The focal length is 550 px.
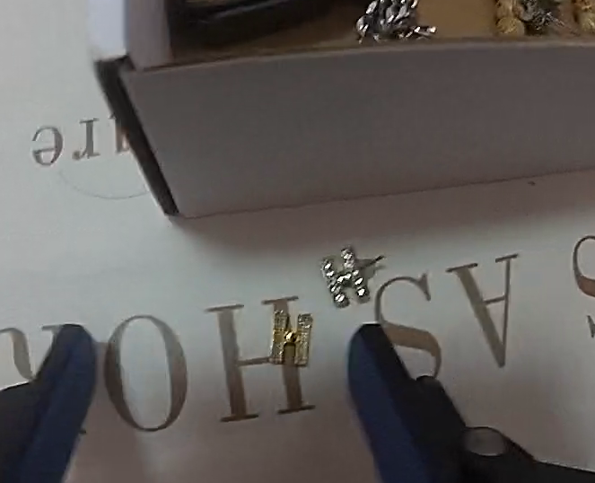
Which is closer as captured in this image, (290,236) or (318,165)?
(318,165)

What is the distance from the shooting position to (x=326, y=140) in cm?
10.2

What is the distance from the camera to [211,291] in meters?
0.132

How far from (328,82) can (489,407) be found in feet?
0.311

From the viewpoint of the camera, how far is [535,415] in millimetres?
131

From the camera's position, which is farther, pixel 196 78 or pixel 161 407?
pixel 161 407

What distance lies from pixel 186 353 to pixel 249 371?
0.051ft

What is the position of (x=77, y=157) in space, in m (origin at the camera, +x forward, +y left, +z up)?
(0.138, 0.059, 0.022)

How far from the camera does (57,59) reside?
145mm

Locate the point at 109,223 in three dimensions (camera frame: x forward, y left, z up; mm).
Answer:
(134, 48, 4)

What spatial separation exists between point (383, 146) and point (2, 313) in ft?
0.333

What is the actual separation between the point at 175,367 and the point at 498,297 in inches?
3.29

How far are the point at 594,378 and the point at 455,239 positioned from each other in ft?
0.189

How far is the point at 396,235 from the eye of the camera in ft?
0.459

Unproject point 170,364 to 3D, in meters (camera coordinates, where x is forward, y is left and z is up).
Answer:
(0.127, 0.030, -0.030)

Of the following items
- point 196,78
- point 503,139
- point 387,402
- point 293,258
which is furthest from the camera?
point 293,258

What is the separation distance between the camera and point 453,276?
138 mm

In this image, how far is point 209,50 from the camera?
145 mm

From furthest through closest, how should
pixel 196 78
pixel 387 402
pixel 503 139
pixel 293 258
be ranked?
pixel 293 258, pixel 503 139, pixel 387 402, pixel 196 78

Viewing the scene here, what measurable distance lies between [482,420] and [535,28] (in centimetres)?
12.0

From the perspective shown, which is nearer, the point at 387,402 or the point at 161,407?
the point at 387,402

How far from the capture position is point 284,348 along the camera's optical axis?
130 mm

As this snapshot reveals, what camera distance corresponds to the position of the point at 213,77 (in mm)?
74
